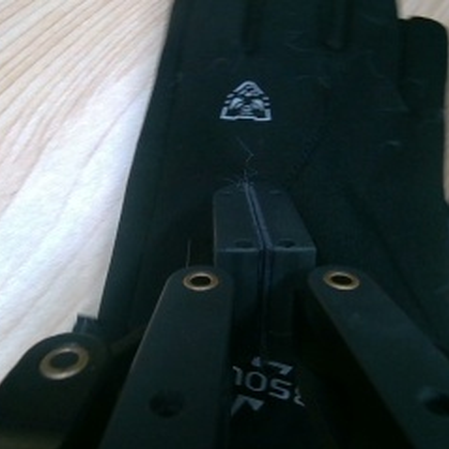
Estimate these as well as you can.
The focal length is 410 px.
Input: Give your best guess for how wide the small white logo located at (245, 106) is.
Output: 1.4 cm
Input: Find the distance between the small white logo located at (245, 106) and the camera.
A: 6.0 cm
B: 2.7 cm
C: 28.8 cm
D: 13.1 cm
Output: D: 13.1 cm
